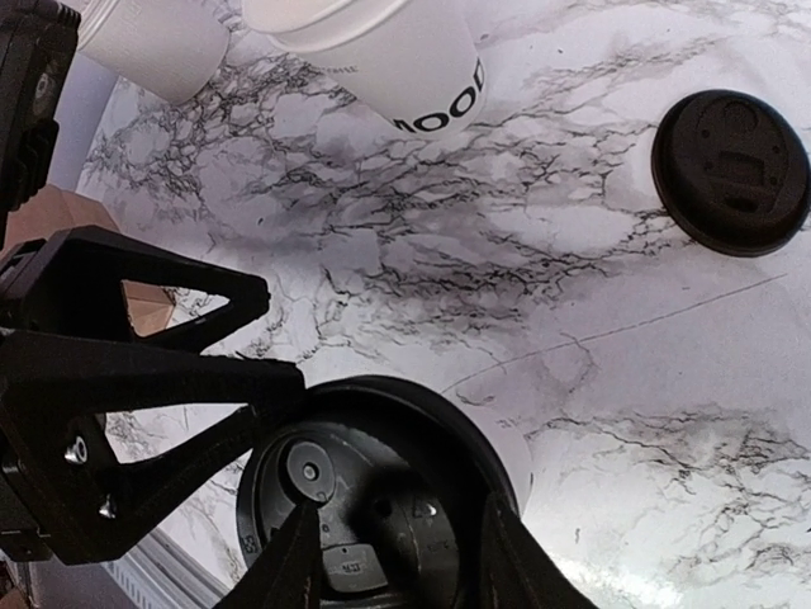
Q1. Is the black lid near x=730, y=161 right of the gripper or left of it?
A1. It's right for the black lid near x=730, y=161.

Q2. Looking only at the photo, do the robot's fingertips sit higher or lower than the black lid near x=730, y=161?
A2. In the photo, the robot's fingertips appear lower than the black lid near x=730, y=161.

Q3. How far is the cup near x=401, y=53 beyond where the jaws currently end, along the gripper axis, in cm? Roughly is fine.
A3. I'd say 13 cm.

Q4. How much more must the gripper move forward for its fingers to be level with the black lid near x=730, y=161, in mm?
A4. 104 mm along the approach axis.

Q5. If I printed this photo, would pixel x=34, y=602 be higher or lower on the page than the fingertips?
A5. Pixel x=34, y=602 is lower in the photo.

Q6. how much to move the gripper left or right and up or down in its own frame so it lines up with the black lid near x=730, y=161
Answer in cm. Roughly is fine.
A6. It's 15 cm right and 8 cm up.

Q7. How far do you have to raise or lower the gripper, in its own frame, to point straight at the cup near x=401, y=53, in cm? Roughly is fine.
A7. Move 11 cm up.

